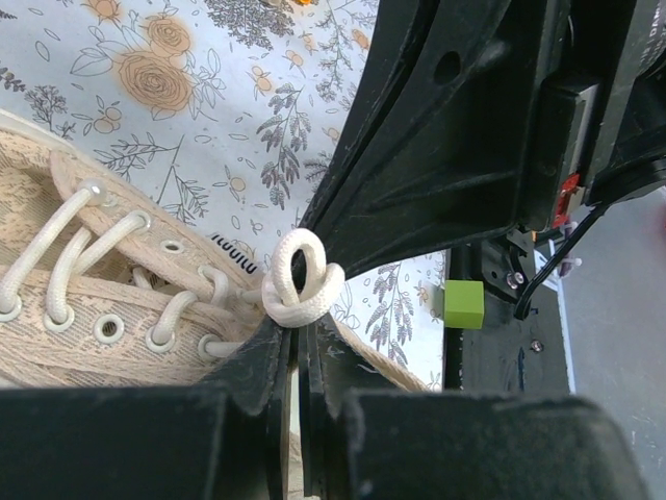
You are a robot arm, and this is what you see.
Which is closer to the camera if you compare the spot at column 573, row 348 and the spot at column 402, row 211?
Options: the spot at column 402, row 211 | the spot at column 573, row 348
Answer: the spot at column 402, row 211
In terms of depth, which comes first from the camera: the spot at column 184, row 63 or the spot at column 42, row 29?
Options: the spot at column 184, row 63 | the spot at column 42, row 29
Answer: the spot at column 42, row 29
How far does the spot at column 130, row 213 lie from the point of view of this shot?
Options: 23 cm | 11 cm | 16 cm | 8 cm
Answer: 16 cm
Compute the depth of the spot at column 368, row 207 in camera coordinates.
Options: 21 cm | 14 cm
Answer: 14 cm
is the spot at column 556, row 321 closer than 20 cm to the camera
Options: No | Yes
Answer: No
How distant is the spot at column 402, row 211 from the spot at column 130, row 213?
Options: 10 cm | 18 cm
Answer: 10 cm
